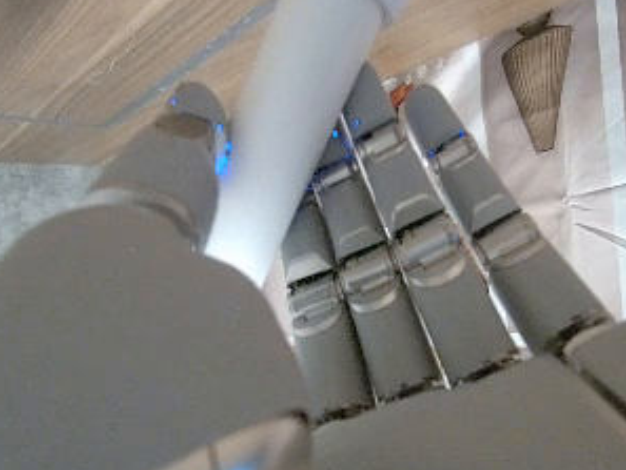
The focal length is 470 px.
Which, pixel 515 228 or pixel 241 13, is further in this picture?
pixel 241 13

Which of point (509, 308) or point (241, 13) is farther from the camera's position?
point (241, 13)

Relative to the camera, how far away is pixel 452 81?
598 mm

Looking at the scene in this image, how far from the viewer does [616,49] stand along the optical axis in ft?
1.523

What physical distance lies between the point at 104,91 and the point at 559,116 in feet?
1.673

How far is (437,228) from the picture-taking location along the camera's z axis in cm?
11.7

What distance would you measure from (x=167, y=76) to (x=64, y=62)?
102 millimetres

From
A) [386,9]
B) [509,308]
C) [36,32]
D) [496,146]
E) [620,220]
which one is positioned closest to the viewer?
[509,308]

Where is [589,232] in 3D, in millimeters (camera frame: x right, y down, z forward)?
(303, -1, 492)

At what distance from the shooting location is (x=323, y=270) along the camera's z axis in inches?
5.06

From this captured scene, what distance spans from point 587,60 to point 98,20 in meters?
0.467

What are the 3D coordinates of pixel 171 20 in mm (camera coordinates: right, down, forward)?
(-119, -168, 433)

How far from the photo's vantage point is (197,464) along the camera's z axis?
0.146 feet

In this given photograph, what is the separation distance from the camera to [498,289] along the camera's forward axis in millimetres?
108

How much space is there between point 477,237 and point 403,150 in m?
0.030

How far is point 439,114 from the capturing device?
0.451 feet

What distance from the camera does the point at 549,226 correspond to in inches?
20.56
